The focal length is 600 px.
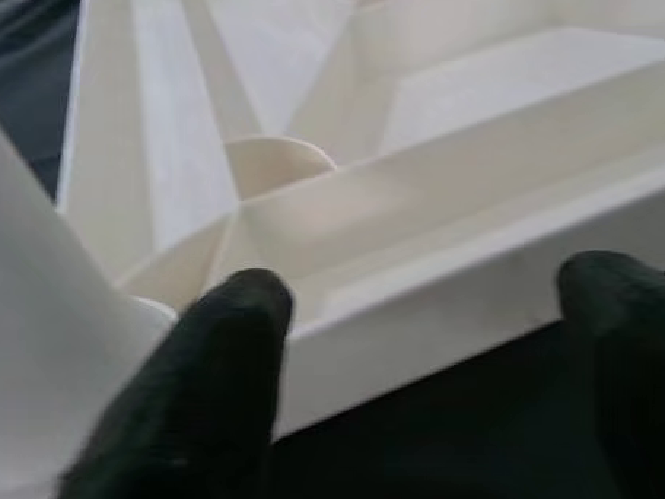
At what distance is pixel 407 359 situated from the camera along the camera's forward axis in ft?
0.429

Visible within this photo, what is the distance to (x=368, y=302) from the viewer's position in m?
0.116

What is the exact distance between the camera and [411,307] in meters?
0.121

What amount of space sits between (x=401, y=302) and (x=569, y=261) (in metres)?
0.035

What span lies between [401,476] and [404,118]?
122mm

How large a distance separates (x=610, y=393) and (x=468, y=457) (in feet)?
0.177

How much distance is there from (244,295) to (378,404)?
62 millimetres

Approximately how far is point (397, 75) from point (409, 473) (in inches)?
6.10

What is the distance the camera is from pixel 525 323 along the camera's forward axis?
13.2cm

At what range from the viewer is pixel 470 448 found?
12.5 centimetres

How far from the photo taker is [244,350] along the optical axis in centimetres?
7.8

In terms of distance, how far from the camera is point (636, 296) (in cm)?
7.2

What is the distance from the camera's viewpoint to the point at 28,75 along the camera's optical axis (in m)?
0.345

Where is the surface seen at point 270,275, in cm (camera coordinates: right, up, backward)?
(-1.0, -0.4, -10.1)

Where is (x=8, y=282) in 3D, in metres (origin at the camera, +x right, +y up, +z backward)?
(-0.046, -0.005, -0.090)

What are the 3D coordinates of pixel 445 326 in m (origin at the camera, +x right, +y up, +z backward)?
(0.025, -0.017, -0.129)

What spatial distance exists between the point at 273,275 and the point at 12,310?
0.126ft

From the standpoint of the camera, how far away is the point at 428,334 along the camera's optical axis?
0.129m
